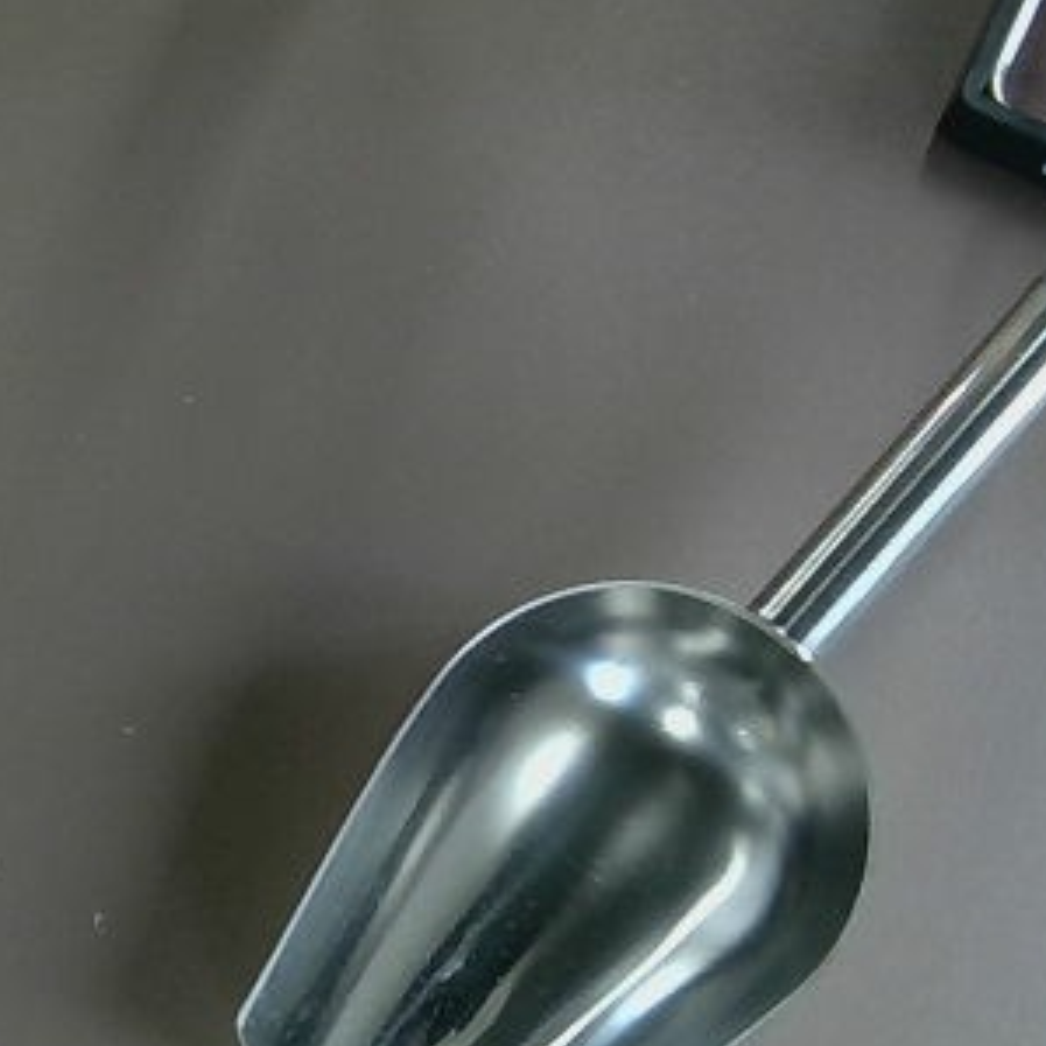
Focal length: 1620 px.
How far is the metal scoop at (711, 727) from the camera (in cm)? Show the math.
Real size ≈ 8.1 cm
Edge pixels: (574, 590), (861, 877)
Size in the image = √((861 − 574)² + (877 − 590)²) = 406 px
Depth = focal length × real size ÷ size in the image = 1620 × 8.1 ÷ 406 = 32.3 cm
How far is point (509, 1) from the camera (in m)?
0.388
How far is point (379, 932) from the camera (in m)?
0.343
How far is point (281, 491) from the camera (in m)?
0.372
